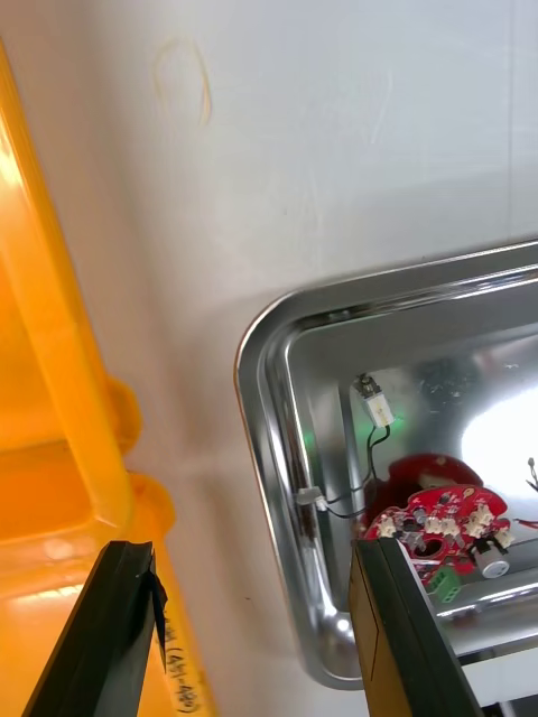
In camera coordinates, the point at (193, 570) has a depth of 27.0 centimeters.
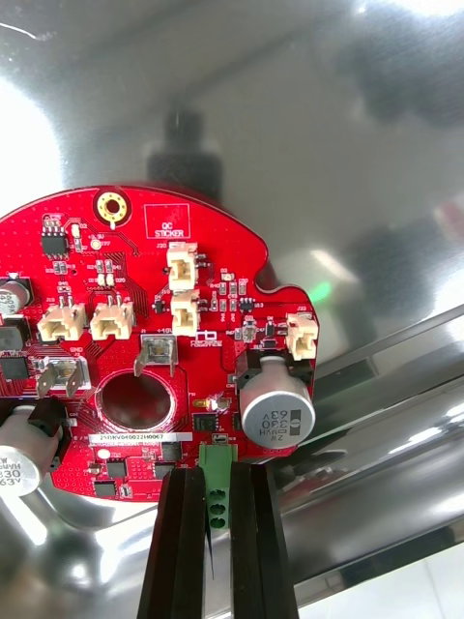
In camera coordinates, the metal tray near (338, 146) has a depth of 10.3 centimeters.
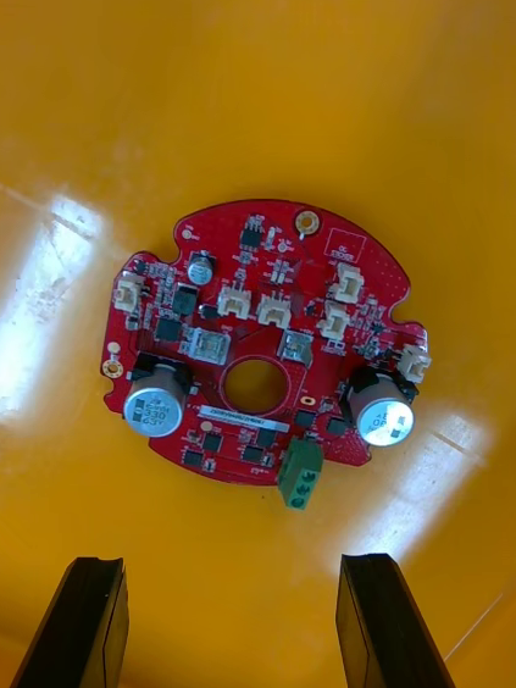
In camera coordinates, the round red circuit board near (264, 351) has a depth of 13.9 centimeters.
